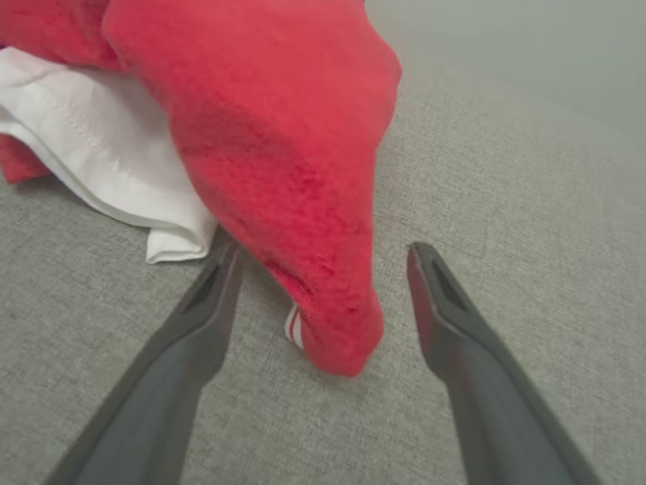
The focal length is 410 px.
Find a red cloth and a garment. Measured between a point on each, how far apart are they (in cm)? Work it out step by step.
Red cloth: at (235, 27), depth ≈ 10.7 cm
Garment: at (84, 116), depth ≈ 12.9 cm
Difference in the image plane ≈ 5.5 cm
Depth difference = 12.9 − 10.7 = 2.2 cm
Straight-line distance = √(difference in the image plane² + depth difference²) = √(5.5² + 2.2²) = 5.9 cm
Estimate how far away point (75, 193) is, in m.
0.143
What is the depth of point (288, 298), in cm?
13.3
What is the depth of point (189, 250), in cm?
13.1
